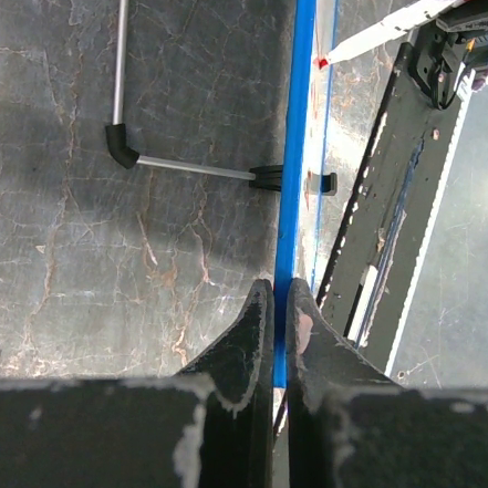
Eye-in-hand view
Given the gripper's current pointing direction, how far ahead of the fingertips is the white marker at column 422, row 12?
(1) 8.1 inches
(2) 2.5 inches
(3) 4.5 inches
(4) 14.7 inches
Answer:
3
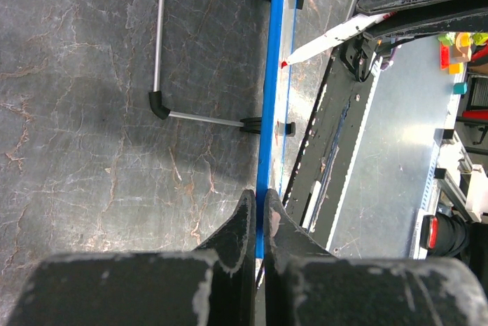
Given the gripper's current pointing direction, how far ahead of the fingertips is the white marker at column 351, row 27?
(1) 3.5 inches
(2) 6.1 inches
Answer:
1
